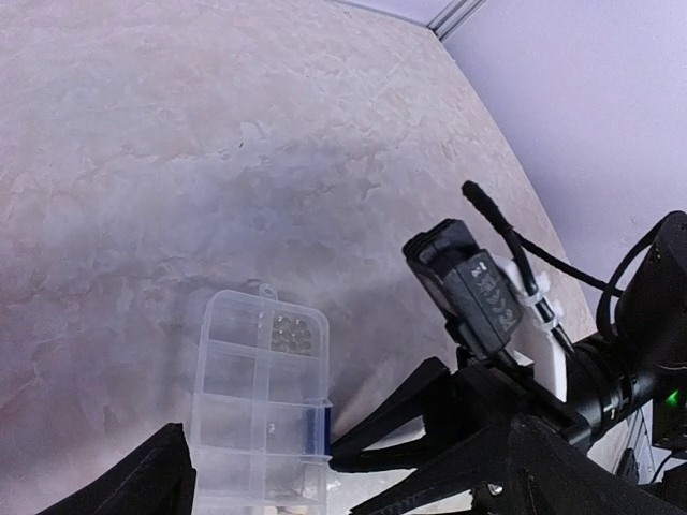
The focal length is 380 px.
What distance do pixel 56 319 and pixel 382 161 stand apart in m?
0.265

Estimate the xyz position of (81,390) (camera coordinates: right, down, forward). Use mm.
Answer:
(-121, 61, 138)

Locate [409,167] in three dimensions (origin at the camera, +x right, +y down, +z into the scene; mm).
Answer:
(58, -81, 332)

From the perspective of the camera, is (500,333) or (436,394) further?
(436,394)

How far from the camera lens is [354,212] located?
10.75 inches

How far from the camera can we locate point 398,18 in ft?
1.708

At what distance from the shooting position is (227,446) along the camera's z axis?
16.6cm

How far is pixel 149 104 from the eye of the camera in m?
0.212

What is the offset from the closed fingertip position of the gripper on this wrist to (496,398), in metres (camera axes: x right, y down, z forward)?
(0.066, 0.011, 0.056)

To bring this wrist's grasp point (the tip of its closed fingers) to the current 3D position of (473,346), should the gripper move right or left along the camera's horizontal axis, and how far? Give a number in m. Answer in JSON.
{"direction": "right", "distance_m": 0.049}

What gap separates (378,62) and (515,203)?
9.16 inches

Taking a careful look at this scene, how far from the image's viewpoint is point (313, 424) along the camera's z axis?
19.5 cm

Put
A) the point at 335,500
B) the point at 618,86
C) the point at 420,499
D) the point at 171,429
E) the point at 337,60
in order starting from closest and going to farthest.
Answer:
the point at 171,429 → the point at 420,499 → the point at 335,500 → the point at 337,60 → the point at 618,86

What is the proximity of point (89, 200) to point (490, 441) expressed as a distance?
8.82 inches

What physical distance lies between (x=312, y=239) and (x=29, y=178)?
0.587 ft

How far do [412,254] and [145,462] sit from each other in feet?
0.360

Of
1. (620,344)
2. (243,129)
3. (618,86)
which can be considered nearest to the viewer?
(620,344)

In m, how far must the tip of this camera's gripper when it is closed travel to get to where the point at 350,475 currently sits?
0.124

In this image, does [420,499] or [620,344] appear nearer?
[420,499]

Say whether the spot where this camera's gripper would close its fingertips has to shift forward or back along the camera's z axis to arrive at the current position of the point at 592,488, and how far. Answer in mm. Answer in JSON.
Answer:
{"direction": "back", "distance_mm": 41}

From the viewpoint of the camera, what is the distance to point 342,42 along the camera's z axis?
0.361 metres

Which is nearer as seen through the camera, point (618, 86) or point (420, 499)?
point (420, 499)

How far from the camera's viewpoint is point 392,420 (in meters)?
0.177

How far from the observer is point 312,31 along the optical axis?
34.1 cm

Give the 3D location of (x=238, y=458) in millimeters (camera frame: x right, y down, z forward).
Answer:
(-53, 100, 166)

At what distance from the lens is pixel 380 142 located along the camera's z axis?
1.062 feet

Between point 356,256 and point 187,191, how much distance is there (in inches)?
4.67
